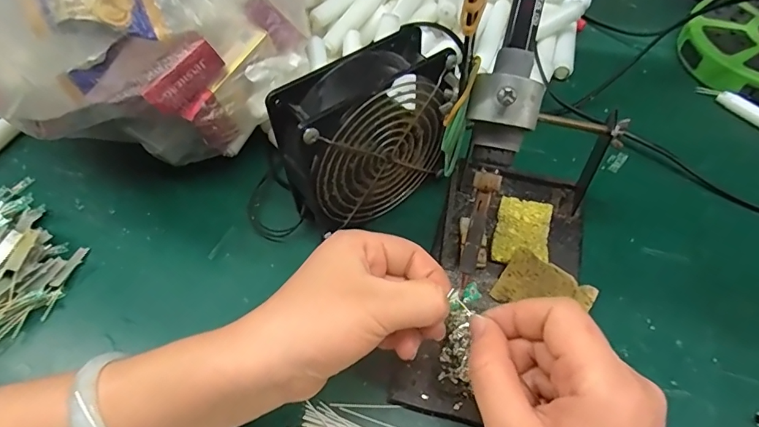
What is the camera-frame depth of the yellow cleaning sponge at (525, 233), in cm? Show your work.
Opposite edges: (506, 196), (506, 263)
Real size across the line of sight ≈ 4.7 cm
Apparent size = 263 − 196 = 67 px
Focal length ≈ 460 px
Depth = focal length × real size ÷ apparent size = 460 × 4.7 ÷ 67 = 32.3 cm
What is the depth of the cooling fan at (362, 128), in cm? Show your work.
Opposite edges: (284, 167), (459, 80)
Real size across the line of sight ≈ 13.6 cm
Apparent size = √((459 − 284)² + (167 − 80)²) = 195 px
Depth = focal length × real size ÷ apparent size = 460 × 13.6 ÷ 195 = 32.1 cm
